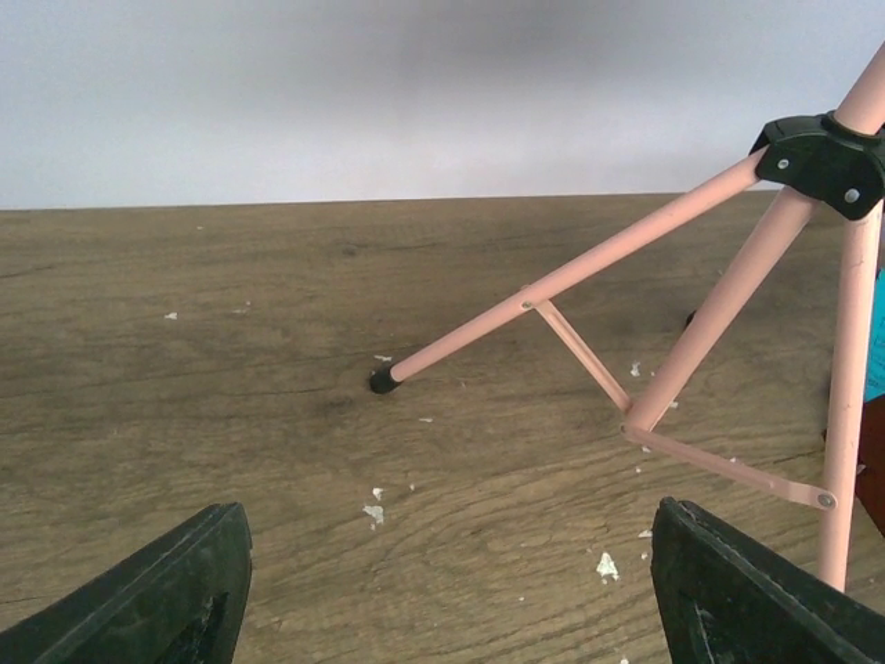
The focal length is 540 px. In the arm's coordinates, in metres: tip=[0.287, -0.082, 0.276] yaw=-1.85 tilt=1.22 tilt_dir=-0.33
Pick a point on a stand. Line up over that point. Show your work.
Stand: pixel (824, 158)
Spot straight below the gripper: below the image
Gap right in the image ~ 0.168 m
Gap up in the image ~ 0.180 m
Image right, in the arm's axes = (cos(yaw), sin(yaw)) = (cos(-1.85), sin(-1.85)) = (-0.276, -0.961)
Image up, in the arm's axes = (-sin(yaw), cos(yaw)) = (0.961, -0.276)
Move = gap right * image right + gap up * image up = 0.168 * (-0.276, -0.961) + 0.180 * (0.961, -0.276) = (0.127, -0.211) m
New position = tip + move = (0.287, -0.082) + (0.127, -0.211) = (0.414, -0.293) m
Length of the move = sqrt(0.127**2 + (-0.211)**2) = 0.246 m
Already lined up (within 0.02 m)? 0.246 >= 0.02, so no
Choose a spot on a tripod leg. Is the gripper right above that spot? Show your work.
Tripod leg: pixel (739, 179)
Spot straight below the gripper: below the image
Gap right in the image ~ 0.142 m
Gap up in the image ~ 0.191 m
Image right, in the arm's axes = (cos(yaw), sin(yaw)) = (cos(-1.85), sin(-1.85)) = (-0.276, -0.961)
Image up, in the arm's axes = (-sin(yaw), cos(yaw)) = (0.961, -0.276)
Move = gap right * image right + gap up * image up = 0.142 * (-0.276, -0.961) + 0.191 * (0.961, -0.276) = (0.144, -0.189) m
New position = tip + move = (0.287, -0.082) + (0.144, -0.189) = (0.431, -0.271) m
Length of the move = sqrt(0.144**2 + (-0.189)**2) = 0.238 m
Lined up (within 0.02 m)? 0.238 >= 0.02, so no
